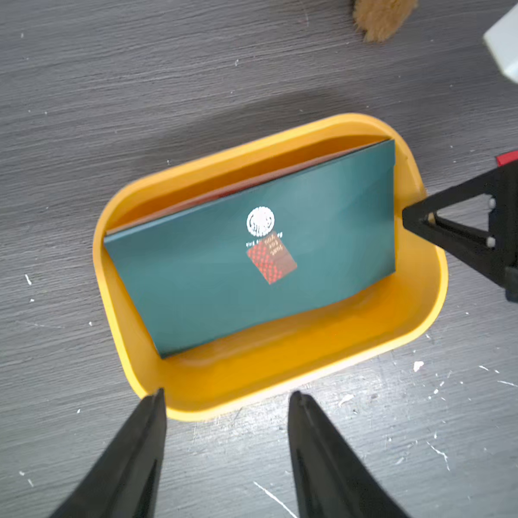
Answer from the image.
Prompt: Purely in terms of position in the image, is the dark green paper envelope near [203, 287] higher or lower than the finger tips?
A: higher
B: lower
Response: A

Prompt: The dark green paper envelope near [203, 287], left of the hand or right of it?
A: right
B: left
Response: B

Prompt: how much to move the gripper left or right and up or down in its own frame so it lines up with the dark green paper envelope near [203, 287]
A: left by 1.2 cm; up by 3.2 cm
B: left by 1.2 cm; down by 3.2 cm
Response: B

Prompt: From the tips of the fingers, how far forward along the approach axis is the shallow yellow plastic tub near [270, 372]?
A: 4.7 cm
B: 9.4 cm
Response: B

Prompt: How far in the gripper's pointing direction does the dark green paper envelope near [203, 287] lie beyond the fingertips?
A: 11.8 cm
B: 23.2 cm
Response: A

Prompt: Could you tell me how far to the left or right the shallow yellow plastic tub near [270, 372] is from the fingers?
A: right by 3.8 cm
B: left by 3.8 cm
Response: A

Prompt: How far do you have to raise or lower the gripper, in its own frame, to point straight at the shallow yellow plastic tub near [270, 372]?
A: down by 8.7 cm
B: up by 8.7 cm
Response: A

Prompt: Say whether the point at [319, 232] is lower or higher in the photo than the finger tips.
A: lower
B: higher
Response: B

